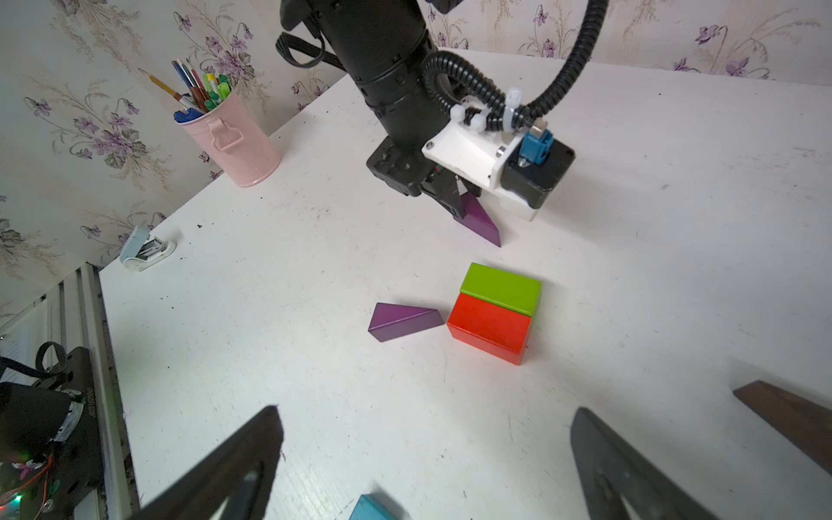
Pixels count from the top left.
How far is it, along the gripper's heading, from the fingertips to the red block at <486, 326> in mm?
120 mm forward.
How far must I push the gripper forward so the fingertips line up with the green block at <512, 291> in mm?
That'd be 139 mm.
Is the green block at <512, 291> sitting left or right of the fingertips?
That's right.
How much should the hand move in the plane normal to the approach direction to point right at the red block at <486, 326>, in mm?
Go 53 mm right and 58 mm down.
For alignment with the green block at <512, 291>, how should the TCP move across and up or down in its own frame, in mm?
Shift 76 mm right and 40 mm down.
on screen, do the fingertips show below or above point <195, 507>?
The fingertips appear above point <195, 507> in the image.
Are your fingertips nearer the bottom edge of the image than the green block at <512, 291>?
Yes.
